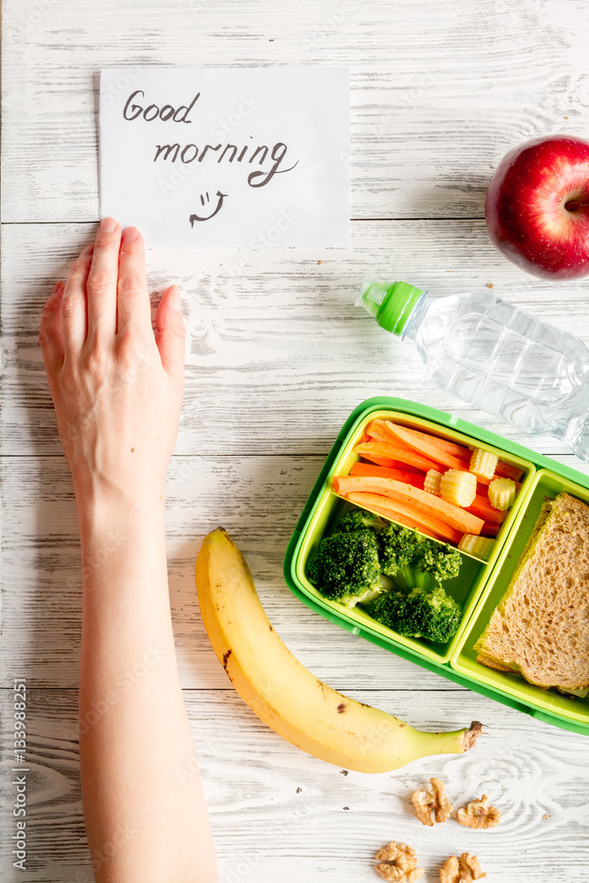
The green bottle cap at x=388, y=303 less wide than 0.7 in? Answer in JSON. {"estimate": false}
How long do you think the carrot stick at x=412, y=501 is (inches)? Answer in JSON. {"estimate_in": 3.6}
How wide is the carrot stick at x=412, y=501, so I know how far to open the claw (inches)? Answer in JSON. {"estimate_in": 0.5}
